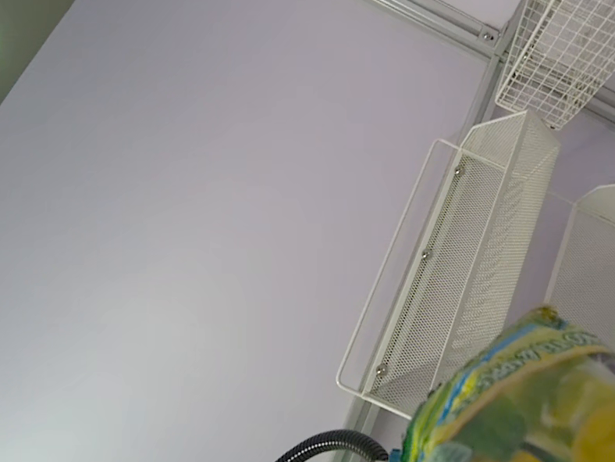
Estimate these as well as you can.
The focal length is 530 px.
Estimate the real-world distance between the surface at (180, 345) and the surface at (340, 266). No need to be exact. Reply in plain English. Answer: A string stretched from the surface at (180, 345) to the surface at (340, 266) would measure 20 centimetres.
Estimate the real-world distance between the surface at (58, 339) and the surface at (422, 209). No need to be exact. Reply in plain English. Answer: A string stretched from the surface at (58, 339) to the surface at (422, 209) would measure 44 centimetres.
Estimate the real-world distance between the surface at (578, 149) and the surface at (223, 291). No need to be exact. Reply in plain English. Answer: A string stretched from the surface at (578, 149) to the surface at (223, 291) would measure 51 centimetres.
